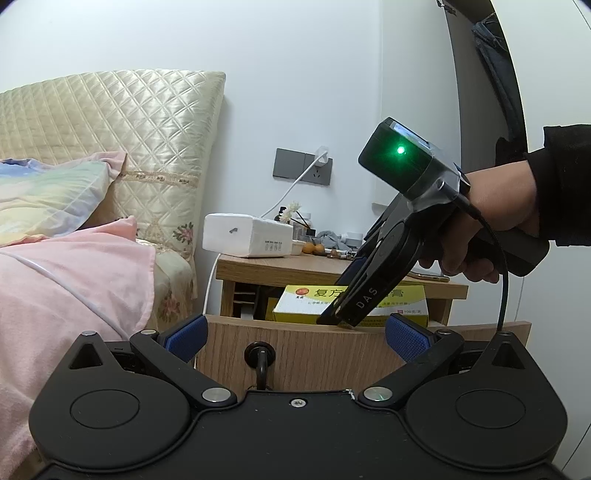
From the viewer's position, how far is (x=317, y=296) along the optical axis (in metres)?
0.294

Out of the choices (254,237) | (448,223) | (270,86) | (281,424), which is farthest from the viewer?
(270,86)

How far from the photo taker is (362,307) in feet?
0.638

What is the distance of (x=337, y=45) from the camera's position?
0.771m

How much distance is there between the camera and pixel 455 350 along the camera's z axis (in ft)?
0.246

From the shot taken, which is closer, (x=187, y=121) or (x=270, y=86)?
(x=187, y=121)

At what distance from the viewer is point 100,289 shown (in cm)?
21.5

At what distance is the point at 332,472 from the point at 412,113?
39.38 inches

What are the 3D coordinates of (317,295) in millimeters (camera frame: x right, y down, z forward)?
(18, 51, 294)

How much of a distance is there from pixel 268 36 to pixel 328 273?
0.841 meters

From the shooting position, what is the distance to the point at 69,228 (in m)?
0.345

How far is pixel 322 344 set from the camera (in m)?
0.198

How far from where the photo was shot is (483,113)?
86.5 cm

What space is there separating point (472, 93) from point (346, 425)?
1.265 meters

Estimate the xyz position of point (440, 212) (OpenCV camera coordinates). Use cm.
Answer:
(9.2, -2.3, 16.5)

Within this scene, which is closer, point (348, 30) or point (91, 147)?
point (91, 147)

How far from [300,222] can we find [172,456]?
0.701 meters

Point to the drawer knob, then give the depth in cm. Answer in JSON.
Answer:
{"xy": [260, 353], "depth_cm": 18.3}
